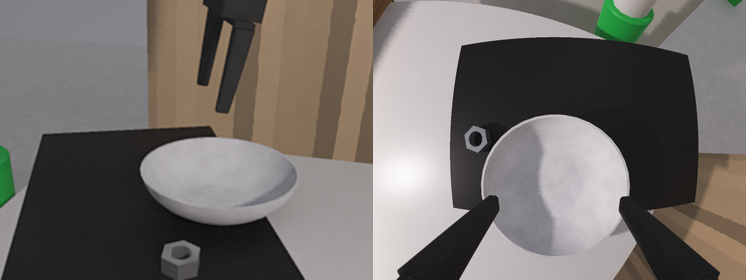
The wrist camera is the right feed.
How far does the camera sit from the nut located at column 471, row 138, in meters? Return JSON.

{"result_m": 0.233}

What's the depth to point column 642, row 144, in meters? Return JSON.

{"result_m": 0.244}

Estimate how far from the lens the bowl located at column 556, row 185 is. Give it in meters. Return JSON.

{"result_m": 0.236}

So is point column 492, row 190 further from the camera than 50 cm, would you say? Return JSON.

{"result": false}

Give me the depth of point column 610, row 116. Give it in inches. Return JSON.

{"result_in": 9.6}

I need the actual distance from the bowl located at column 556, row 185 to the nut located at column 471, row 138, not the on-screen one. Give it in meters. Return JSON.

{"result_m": 0.133}

